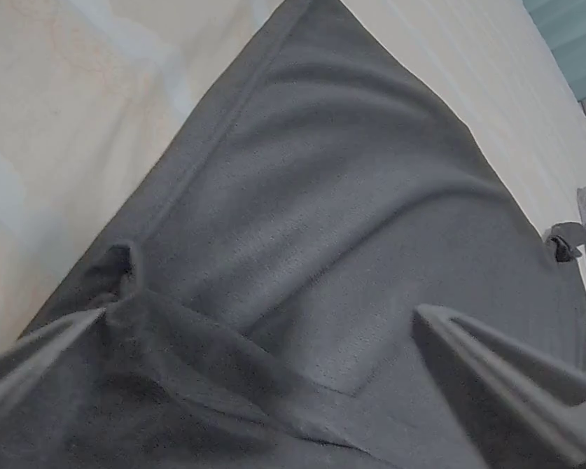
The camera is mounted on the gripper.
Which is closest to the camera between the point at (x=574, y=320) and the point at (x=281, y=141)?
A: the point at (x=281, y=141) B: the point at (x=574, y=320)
A
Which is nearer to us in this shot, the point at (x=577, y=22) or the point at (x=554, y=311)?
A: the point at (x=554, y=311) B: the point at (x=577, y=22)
A
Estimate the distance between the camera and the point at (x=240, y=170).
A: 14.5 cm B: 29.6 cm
A
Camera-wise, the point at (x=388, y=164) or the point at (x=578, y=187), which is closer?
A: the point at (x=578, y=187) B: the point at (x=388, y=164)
B
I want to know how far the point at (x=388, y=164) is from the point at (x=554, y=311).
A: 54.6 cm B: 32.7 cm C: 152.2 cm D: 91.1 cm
B
